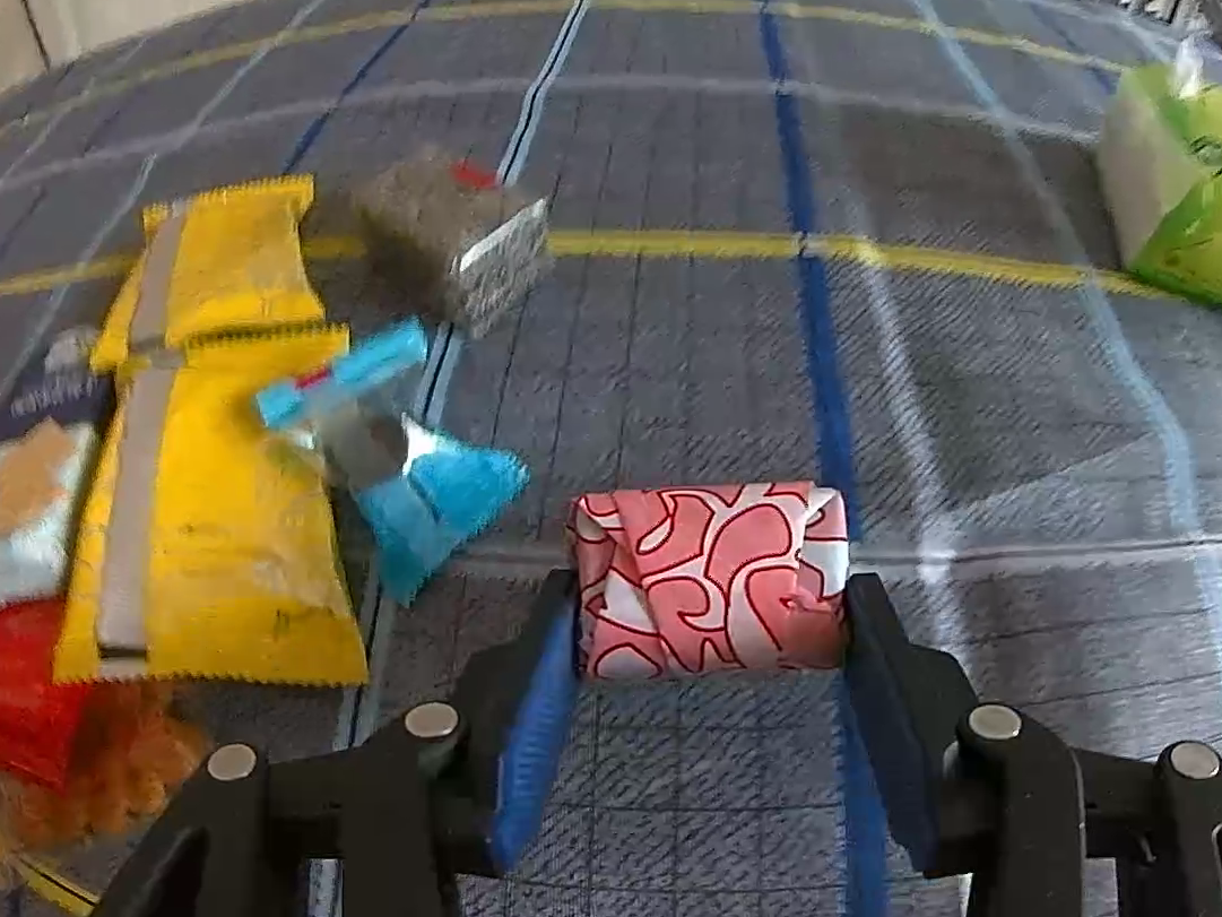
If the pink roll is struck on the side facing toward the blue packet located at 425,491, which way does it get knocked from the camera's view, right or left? Right.
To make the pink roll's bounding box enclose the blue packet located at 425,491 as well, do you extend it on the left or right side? Left.
